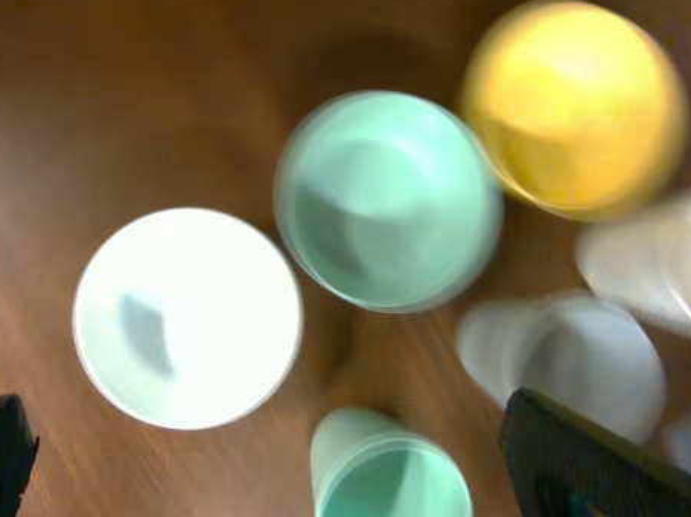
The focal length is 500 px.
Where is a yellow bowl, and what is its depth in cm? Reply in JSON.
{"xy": [573, 88], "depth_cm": 32.7}
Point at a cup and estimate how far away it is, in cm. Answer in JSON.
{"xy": [384, 473], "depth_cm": 25.7}
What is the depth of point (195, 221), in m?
0.285
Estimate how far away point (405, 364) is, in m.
0.324
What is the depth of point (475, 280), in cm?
32.8
